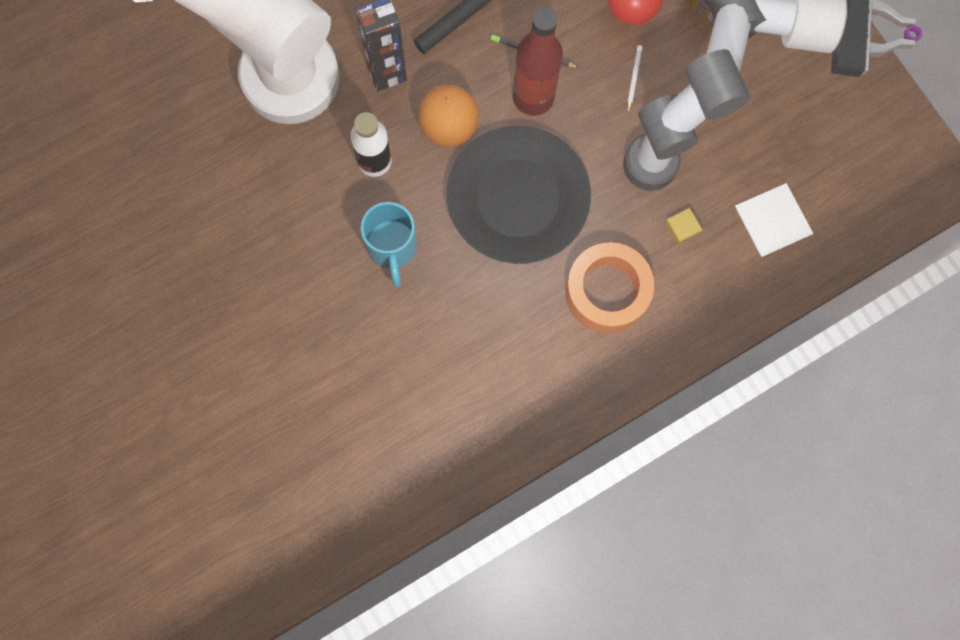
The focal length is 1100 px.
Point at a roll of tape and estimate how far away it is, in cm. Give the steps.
Pixel: (622, 262)
Edge pixels: (589, 328), (629, 247)
Size in the image = sqrt((629 - 589)^2 + (328 - 247)^2) = 90 px
True size ≈ 12.2 cm
Distance = focal length * true size / size in the image = 1100 * 12.2 / 90 = 149.1 cm
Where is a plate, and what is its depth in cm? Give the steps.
Pixel: (518, 194)
Edge pixels: (446, 195), (590, 195)
Size in the image = 590 - 446 = 144 px
True size ≈ 19.8 cm
Distance = focal length * true size / size in the image = 1100 * 19.8 / 144 = 151.2 cm
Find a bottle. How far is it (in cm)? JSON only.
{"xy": [370, 145], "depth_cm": 143.6}
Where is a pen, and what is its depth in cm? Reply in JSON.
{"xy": [634, 76], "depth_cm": 156.8}
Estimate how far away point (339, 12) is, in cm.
159.0
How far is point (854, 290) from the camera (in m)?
2.33
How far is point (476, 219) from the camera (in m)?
1.52
